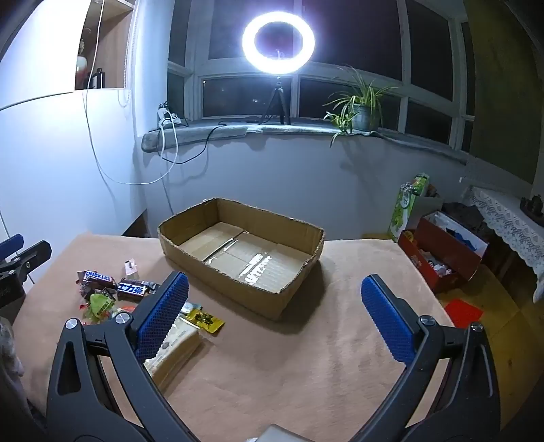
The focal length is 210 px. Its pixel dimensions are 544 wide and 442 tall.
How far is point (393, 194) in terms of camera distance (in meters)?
0.811

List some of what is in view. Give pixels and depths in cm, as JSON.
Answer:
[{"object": "tabletop", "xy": [306, 357], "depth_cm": 20.8}]

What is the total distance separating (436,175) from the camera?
2.499 ft

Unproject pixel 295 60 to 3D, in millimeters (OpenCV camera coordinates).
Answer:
(80, -568, 618)

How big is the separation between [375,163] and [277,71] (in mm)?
515

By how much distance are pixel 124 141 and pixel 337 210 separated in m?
0.892

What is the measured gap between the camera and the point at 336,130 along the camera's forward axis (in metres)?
0.690

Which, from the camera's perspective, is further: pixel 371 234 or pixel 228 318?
pixel 371 234

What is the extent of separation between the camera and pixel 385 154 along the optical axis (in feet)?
2.387

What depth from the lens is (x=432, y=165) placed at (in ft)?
2.422

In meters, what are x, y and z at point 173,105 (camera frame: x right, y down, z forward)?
(-0.646, -0.702, 1.109)

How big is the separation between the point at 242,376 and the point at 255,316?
0.303 feet

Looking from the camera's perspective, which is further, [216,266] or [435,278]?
[435,278]

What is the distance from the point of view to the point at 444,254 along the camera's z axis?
1.862 feet

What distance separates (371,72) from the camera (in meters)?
1.179

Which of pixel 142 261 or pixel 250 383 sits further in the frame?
pixel 142 261

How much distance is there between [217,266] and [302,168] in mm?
524

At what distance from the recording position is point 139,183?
73.6cm
